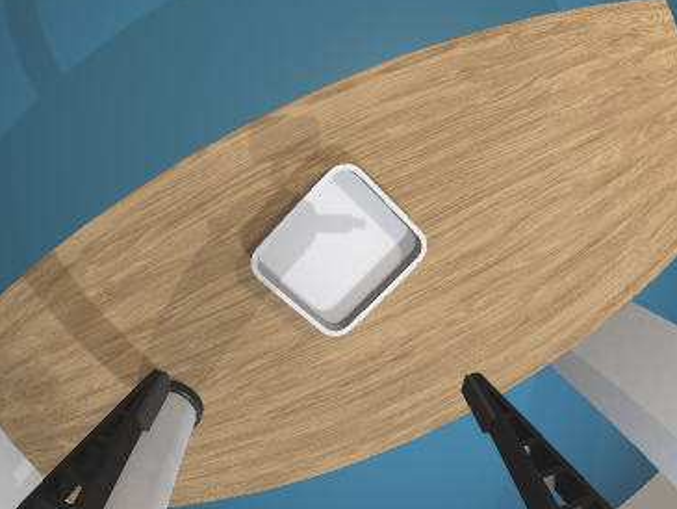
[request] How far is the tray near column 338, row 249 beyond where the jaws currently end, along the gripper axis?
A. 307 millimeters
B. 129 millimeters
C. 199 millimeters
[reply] A.
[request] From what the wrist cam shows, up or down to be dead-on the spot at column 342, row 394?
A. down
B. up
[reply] A.
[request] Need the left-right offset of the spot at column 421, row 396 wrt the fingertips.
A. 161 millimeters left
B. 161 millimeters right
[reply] B.
